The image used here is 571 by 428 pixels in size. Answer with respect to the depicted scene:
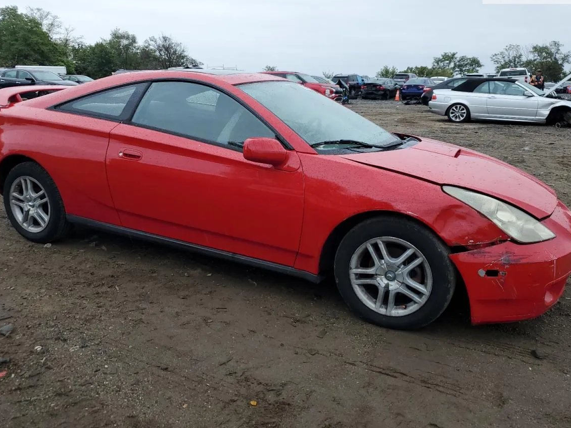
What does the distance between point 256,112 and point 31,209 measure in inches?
86.6

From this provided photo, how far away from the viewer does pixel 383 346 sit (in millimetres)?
2861

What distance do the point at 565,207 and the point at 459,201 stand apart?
110cm

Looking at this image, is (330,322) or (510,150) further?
(510,150)

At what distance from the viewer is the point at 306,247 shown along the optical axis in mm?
3139

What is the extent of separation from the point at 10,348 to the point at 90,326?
43cm

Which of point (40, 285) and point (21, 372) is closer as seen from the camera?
point (21, 372)

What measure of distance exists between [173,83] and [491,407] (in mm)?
2863

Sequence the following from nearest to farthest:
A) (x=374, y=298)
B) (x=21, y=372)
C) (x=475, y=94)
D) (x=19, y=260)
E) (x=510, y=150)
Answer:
1. (x=21, y=372)
2. (x=374, y=298)
3. (x=19, y=260)
4. (x=510, y=150)
5. (x=475, y=94)

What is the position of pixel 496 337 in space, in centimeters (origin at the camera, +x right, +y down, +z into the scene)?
(126, 74, 303)

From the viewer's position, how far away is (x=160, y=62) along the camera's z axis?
5897cm

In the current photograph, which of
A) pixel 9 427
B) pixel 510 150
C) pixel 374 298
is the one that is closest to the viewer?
pixel 9 427

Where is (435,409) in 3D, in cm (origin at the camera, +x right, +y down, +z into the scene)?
(69, 91, 235)

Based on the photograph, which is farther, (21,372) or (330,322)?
(330,322)

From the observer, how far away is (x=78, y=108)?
3894mm

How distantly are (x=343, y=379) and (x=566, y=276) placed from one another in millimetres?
1433

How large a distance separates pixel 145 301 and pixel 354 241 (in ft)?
4.70

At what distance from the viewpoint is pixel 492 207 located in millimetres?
2822

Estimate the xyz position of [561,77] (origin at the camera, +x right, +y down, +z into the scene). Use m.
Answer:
(36.27, -18.01, 67.28)

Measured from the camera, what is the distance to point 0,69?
2555 centimetres

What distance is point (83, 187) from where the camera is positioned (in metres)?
3.80

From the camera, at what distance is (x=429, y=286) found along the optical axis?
288 cm

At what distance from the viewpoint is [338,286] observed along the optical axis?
3145mm
